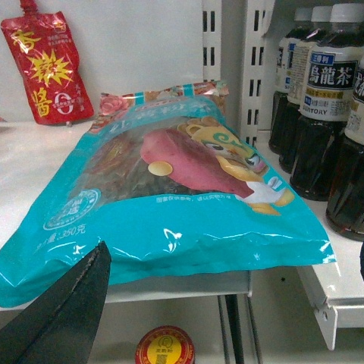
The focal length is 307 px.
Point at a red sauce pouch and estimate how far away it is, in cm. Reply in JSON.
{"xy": [41, 68], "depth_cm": 44.9}
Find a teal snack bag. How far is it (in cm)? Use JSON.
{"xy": [161, 205], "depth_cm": 20.7}
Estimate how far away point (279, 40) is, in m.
0.464
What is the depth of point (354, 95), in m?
0.275
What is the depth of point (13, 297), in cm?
18.6
